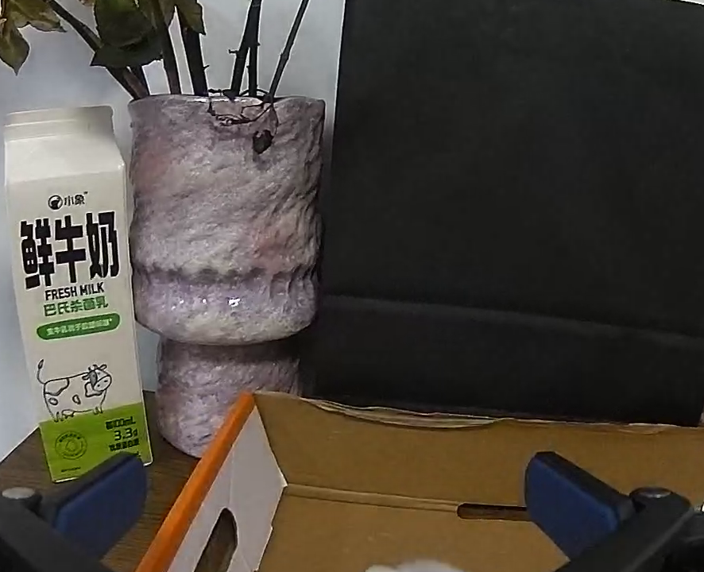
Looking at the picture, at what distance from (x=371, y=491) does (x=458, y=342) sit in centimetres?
10.7

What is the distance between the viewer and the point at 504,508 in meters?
0.35

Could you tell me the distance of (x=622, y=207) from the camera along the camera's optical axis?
30.9 cm

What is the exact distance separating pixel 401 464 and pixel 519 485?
7.5 centimetres

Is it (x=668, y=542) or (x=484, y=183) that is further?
(x=484, y=183)

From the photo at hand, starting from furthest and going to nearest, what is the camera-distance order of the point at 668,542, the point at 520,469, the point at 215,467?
the point at 520,469 → the point at 215,467 → the point at 668,542

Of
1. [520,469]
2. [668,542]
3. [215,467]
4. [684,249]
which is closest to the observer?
[668,542]

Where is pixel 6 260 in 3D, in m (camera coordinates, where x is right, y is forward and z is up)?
(-0.322, 0.490, 0.027)

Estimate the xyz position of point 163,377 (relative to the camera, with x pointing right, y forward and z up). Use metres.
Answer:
(-0.128, 0.388, -0.062)

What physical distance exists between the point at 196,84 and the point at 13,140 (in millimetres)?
114

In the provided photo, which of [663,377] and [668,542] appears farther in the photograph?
[663,377]

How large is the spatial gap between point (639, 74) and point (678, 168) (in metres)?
0.06

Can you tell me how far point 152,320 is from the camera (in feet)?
1.14

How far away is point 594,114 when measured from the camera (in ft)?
0.98

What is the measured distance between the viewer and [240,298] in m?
0.34

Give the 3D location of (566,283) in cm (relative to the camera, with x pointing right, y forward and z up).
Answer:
(12.4, 32.7, 0.2)

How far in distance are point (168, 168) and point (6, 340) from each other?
32.7 cm

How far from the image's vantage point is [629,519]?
0.281 ft

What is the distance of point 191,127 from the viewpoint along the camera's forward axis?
0.31 m

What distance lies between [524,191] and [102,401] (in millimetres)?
281

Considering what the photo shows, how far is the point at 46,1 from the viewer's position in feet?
0.92

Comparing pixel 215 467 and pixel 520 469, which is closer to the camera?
pixel 215 467

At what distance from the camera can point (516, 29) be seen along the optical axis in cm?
29.7
